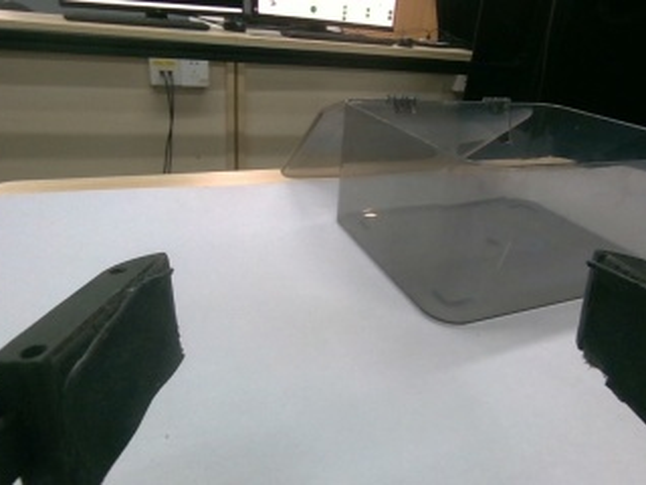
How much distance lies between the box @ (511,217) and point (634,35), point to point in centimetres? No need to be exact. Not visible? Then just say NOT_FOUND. 134
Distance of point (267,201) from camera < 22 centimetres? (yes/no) No
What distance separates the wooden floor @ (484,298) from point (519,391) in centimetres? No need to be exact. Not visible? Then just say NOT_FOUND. NOT_FOUND
